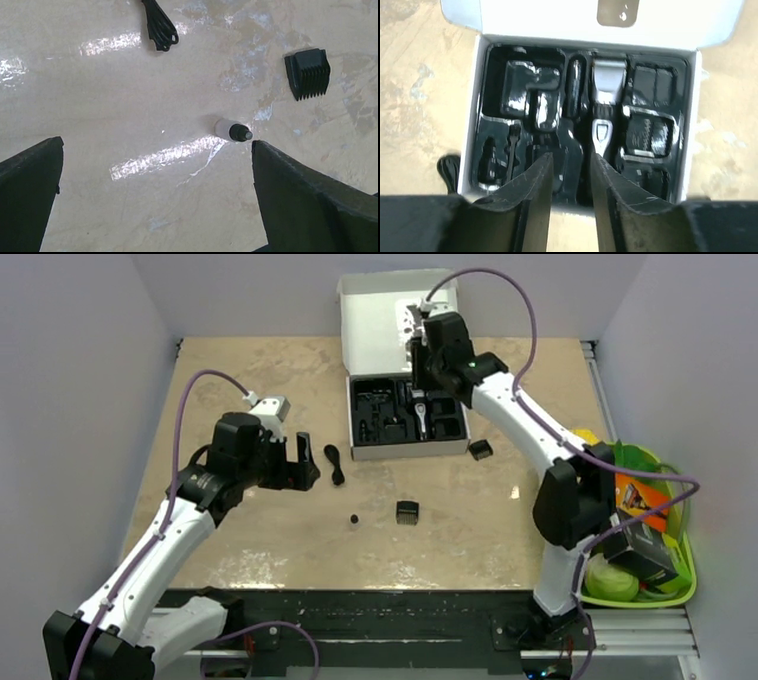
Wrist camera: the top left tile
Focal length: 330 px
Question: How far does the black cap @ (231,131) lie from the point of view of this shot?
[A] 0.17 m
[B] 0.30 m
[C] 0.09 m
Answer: B

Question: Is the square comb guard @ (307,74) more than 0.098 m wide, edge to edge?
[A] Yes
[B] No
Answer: B

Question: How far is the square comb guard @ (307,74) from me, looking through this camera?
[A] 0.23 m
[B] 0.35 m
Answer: B

